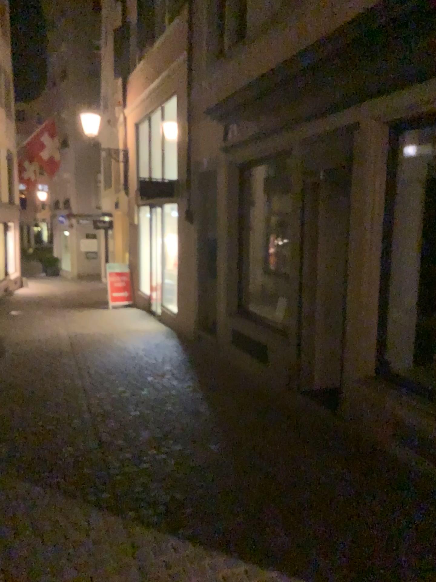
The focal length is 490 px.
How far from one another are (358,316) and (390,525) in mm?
1694

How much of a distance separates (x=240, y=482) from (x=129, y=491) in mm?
730

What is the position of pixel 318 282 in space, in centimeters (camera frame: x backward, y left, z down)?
(-499, -103, -3)

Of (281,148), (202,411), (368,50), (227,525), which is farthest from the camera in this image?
(281,148)

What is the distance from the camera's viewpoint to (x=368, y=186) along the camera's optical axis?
3.86m

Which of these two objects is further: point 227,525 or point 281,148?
point 281,148

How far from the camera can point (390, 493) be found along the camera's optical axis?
9.96 feet

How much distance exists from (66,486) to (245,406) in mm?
1952

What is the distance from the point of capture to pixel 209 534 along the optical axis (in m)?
2.66

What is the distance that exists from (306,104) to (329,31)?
745 millimetres

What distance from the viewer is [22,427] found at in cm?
420

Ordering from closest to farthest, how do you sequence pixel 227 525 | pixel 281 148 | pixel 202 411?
pixel 227 525 → pixel 202 411 → pixel 281 148

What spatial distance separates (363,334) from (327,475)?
121cm

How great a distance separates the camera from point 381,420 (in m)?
3.72

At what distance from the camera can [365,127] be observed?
3809 millimetres

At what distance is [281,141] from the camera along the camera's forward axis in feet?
16.1

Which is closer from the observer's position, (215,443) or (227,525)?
(227,525)

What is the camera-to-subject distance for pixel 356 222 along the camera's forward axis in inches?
156

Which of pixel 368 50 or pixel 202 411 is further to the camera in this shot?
pixel 202 411

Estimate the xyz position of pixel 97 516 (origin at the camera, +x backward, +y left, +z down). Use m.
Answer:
(-2.89, 0.70, 1.36)

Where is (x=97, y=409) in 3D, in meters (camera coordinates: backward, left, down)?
(-4.72, 1.15, 1.20)

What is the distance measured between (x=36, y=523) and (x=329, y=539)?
1638 mm

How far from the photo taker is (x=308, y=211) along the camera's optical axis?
16.0 feet
